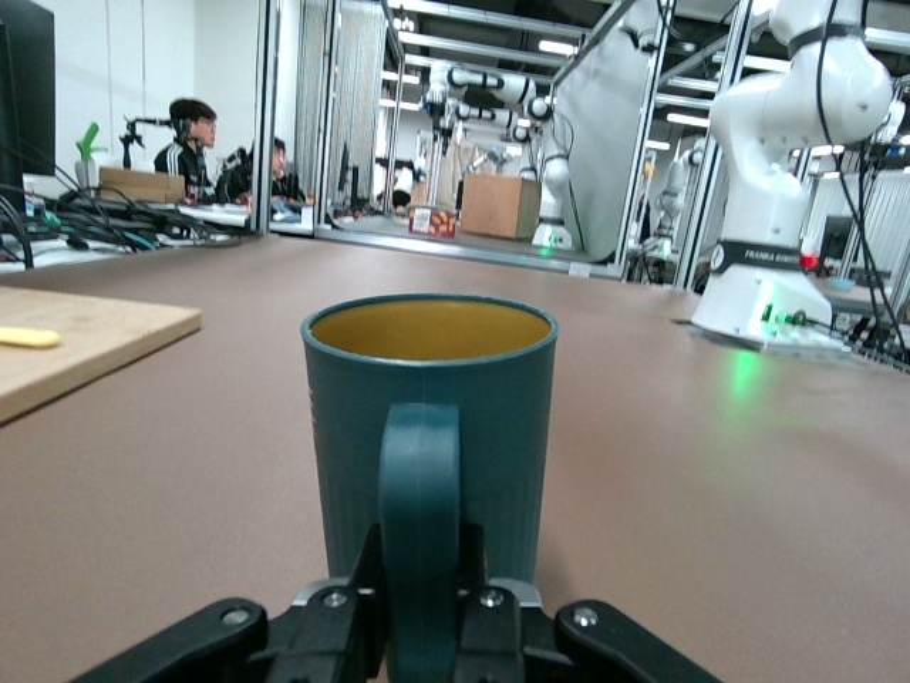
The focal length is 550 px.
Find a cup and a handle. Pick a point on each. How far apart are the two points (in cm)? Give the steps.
Cup: at (431, 384), depth ≈ 13.4 cm
Handle: at (418, 461), depth ≈ 11.9 cm
Offset across the image ≈ 1.6 cm
Depth offset = 13.4 − 11.9 = 1.5 cm
Distance = √(offset across the image² + depth offset²) = √(1.6² + 1.5²) = 2.2 cm
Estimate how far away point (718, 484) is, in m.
0.34
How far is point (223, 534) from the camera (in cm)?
22.9
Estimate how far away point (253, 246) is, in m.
1.23
